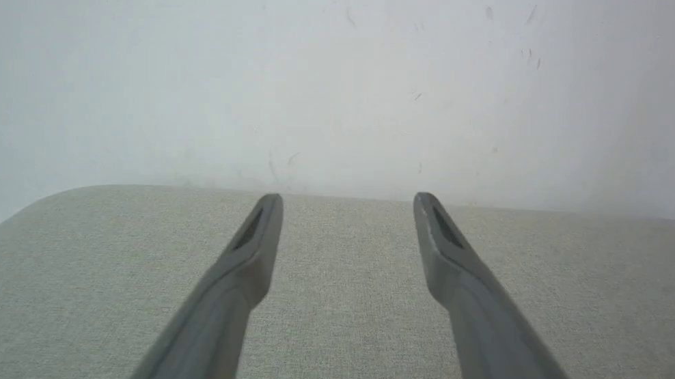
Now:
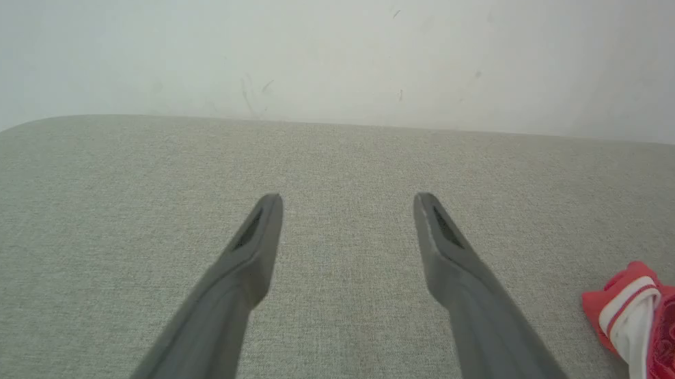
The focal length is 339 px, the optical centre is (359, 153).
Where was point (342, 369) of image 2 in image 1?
out of view
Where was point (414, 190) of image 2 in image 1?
hidden
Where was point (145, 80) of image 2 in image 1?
[176, 149]
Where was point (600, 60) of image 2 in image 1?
[612, 139]
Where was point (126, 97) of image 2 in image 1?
[157, 164]
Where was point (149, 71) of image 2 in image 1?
[182, 141]
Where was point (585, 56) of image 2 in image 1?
[597, 135]
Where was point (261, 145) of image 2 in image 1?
[291, 228]
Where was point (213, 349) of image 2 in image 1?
on the gripper
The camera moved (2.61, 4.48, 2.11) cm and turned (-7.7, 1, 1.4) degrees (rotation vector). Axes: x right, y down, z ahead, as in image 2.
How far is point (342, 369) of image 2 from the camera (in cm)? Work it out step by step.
In image 1: out of view, so can't triangulate
Depth by eye ≈ 18.2 cm
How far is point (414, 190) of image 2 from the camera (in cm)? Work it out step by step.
In image 1: hidden, so can't triangulate
Depth by eye ≈ 31.8 cm
